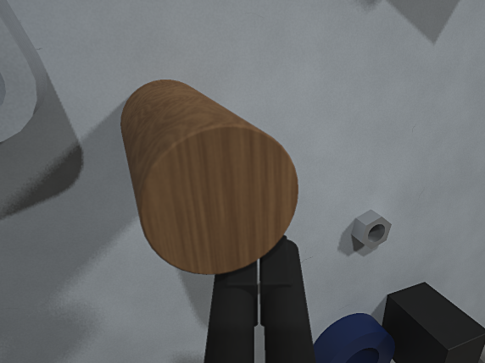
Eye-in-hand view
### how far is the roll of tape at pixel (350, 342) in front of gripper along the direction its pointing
5.4 centimetres.

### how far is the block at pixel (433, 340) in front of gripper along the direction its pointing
4.8 centimetres.

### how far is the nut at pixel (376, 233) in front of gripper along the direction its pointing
8.4 centimetres.

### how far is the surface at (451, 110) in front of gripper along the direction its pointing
11.5 centimetres.

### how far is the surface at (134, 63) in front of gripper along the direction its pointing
5.7 centimetres.

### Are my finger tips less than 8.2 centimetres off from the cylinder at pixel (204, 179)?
Yes.

